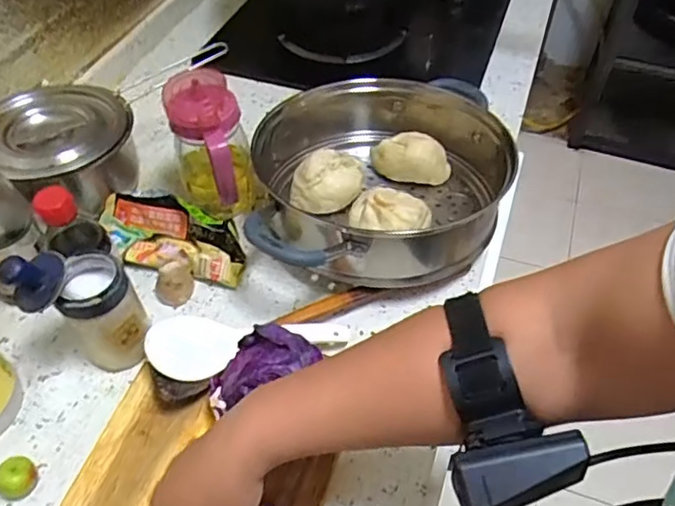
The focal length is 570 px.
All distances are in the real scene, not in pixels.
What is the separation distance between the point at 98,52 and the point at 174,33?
15.6 cm

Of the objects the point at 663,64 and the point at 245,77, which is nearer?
the point at 245,77

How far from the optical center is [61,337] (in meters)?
0.592

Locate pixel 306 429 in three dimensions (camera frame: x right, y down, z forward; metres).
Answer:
(-0.018, 0.102, 0.329)

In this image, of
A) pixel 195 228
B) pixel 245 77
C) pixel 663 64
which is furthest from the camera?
pixel 663 64

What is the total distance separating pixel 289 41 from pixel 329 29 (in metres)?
0.084

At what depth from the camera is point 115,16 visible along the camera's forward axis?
0.865 m

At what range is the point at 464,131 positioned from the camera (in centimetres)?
72.2

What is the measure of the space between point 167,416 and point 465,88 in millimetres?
532

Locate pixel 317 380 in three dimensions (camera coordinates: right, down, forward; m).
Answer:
(-0.012, 0.075, 0.338)

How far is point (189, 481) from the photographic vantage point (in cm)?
33.9

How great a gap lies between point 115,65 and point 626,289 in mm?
814

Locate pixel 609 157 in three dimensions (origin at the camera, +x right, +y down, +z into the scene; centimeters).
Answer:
(103.7, -36.6, 218.4)

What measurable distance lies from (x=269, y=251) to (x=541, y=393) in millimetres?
290

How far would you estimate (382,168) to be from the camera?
0.731 m

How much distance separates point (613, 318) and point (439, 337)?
89mm

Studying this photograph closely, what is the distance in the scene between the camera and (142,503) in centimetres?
46.6

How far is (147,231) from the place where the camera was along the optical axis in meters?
0.670

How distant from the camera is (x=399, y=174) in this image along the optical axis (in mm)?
725

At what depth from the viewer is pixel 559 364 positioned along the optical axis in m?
0.296

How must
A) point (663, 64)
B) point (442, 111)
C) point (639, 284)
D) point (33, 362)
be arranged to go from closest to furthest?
point (639, 284), point (33, 362), point (442, 111), point (663, 64)

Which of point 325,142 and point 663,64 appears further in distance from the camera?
point 663,64

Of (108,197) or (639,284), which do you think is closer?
(639,284)
